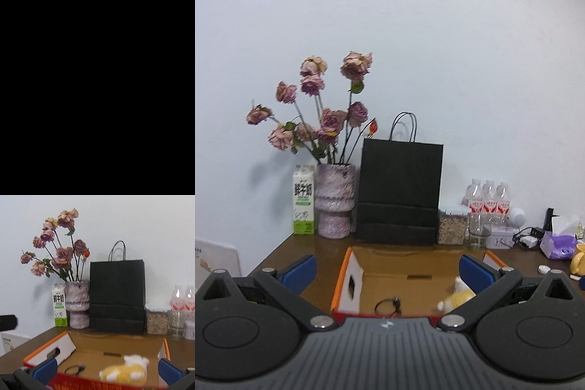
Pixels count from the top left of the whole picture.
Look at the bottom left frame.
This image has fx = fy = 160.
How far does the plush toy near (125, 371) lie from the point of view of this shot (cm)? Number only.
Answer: 29.1
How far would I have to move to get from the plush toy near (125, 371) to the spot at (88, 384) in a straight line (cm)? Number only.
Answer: 8.7
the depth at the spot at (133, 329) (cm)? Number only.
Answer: 65.8
